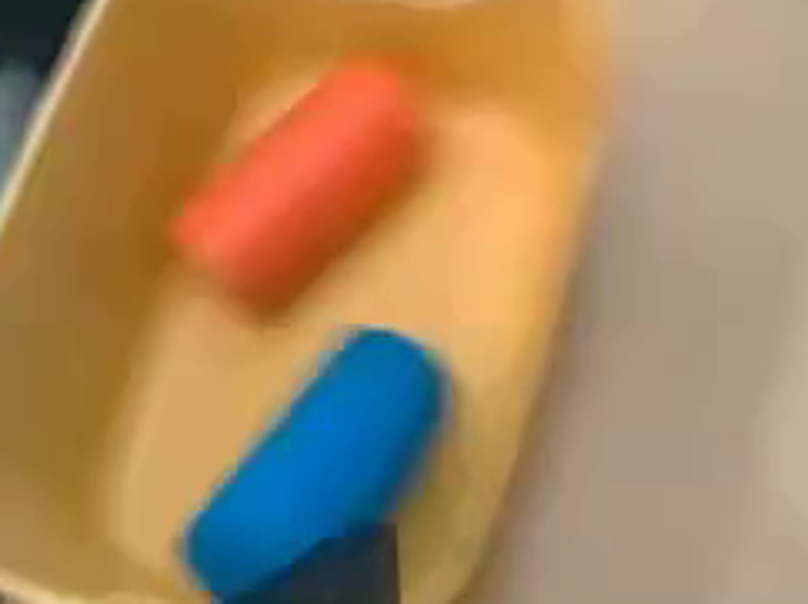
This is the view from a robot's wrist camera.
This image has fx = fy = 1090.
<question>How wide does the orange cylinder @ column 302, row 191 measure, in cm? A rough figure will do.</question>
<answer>Maybe 3 cm.</answer>
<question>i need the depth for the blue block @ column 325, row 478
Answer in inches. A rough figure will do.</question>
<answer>8 in from the camera.</answer>
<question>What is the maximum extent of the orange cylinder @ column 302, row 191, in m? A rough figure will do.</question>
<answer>close to 0.06 m</answer>
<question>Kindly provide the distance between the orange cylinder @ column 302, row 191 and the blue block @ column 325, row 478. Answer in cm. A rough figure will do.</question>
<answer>The distance is about 7 cm.</answer>
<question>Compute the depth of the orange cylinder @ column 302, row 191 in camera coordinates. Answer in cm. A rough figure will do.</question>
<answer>Its depth is about 23 cm.</answer>
